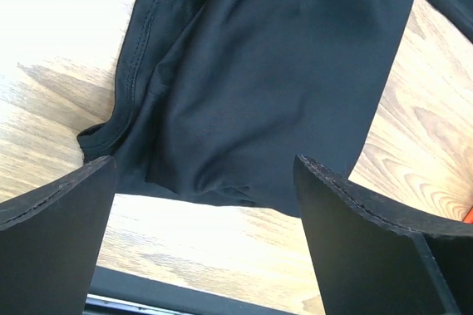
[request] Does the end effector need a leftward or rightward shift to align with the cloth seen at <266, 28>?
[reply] Right.
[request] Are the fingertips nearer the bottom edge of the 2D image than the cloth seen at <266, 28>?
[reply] Yes.
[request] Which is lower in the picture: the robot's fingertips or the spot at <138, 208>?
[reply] The spot at <138, 208>.
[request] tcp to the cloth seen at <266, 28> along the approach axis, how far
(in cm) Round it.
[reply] 13 centimetres.
